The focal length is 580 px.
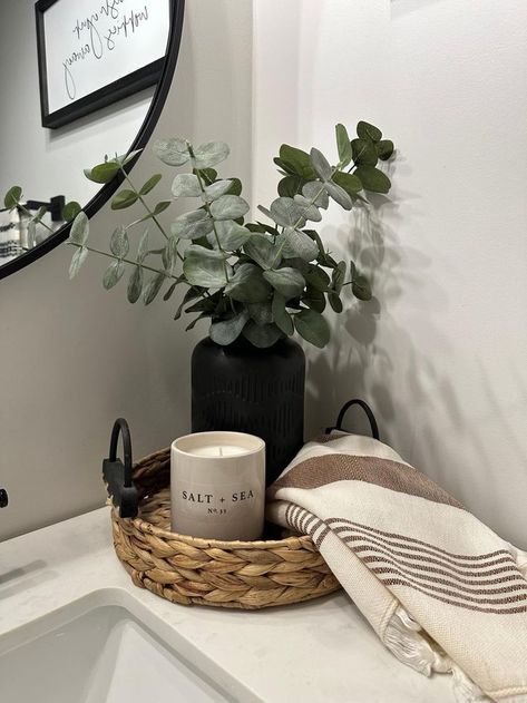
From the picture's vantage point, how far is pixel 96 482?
0.74 meters

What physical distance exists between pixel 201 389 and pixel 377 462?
21 centimetres

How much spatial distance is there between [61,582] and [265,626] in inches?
8.5

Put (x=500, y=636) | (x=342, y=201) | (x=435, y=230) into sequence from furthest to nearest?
(x=435, y=230) → (x=342, y=201) → (x=500, y=636)

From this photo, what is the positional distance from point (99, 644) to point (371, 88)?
692mm

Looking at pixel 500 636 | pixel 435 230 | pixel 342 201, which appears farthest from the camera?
pixel 435 230

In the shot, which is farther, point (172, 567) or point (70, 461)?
point (70, 461)

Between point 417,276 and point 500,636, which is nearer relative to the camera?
point 500,636

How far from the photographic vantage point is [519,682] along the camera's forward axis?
16.8 inches

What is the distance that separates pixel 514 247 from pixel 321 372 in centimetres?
31

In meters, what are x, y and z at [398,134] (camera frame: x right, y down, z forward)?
(0.16, -0.26, 0.68)

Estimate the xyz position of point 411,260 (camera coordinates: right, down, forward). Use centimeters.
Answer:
(18, -11, 69)

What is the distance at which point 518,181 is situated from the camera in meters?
0.59

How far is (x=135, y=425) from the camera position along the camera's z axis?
0.77 meters

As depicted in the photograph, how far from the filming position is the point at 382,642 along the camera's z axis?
0.49 metres

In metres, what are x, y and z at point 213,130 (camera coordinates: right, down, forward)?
(-0.07, -0.31, 0.81)

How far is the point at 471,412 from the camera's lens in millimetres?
653

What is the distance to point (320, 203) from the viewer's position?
595mm

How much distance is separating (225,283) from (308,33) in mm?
430

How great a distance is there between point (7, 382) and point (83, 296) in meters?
0.13

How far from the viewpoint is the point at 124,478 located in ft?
1.92

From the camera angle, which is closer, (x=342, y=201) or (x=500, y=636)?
(x=500, y=636)

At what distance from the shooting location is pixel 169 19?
0.73 m
